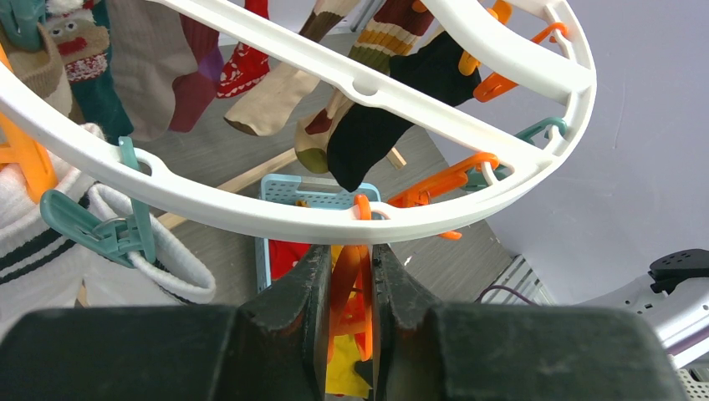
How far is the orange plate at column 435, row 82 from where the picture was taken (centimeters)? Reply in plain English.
I can't tell, because I don't see any orange plate.

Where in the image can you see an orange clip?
column 349, row 280

